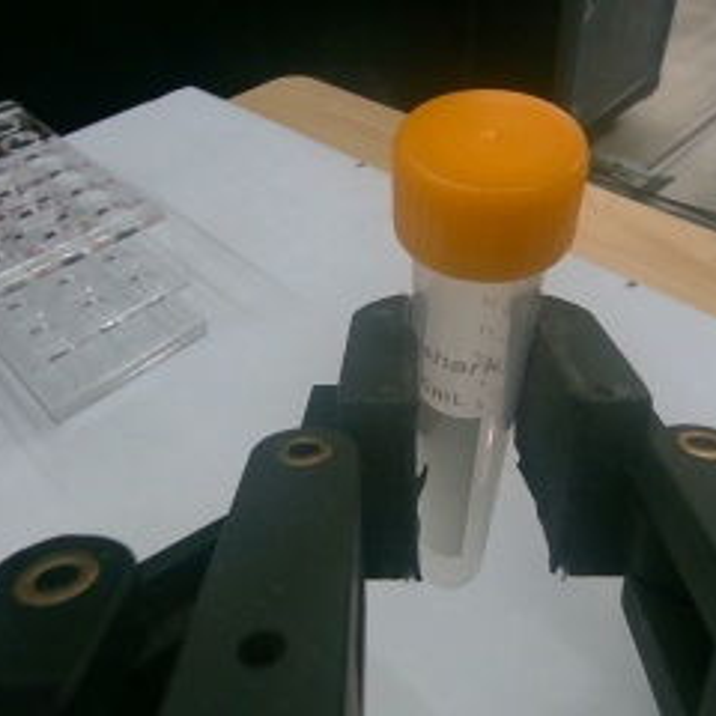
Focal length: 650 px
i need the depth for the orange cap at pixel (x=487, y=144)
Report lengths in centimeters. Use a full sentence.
The z-distance from the camera to the orange cap at pixel (x=487, y=144) is 6.1 cm.

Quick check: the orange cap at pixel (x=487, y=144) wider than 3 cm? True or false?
false

